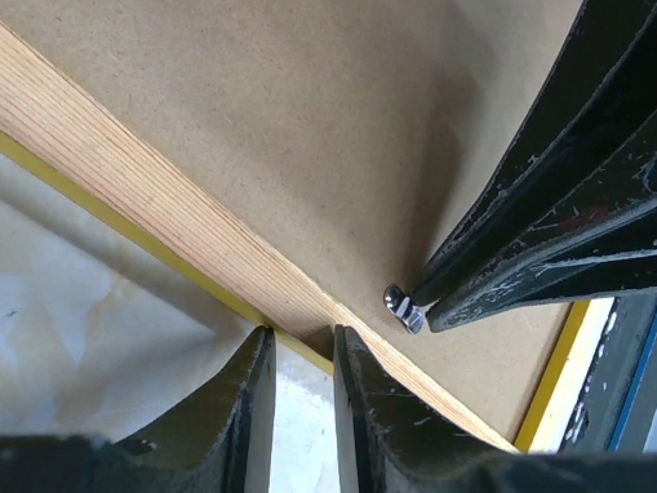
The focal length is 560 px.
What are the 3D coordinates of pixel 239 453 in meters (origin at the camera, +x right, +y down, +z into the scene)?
(-0.016, 0.037, 0.098)

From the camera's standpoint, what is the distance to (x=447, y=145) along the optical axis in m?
0.188

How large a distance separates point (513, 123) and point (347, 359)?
130 mm

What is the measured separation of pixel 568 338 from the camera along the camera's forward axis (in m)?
0.266

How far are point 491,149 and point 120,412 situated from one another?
0.151 m

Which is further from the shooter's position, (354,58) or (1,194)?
(354,58)

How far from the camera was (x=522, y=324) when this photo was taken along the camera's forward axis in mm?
243

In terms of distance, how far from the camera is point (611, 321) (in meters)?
0.329

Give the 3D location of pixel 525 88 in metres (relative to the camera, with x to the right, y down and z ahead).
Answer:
(0.074, -0.059, 0.214)

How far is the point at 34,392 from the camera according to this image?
116 millimetres

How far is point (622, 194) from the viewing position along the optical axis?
5.07 inches

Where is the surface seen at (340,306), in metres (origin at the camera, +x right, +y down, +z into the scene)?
(0.003, 0.017, 0.153)

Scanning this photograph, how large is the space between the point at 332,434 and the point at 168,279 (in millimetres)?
83

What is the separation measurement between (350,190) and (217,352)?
0.059 meters

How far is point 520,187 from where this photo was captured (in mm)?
155

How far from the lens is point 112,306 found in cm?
12.6

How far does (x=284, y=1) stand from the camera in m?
0.138

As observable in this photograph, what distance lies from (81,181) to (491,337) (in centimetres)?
17.3

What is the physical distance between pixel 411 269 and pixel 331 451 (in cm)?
6.6

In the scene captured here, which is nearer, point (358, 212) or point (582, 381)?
point (358, 212)

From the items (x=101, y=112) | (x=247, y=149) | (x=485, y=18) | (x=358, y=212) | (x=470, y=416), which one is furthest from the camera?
(x=470, y=416)

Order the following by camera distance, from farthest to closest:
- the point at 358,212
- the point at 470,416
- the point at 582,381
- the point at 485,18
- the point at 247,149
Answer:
the point at 582,381 → the point at 470,416 → the point at 485,18 → the point at 358,212 → the point at 247,149
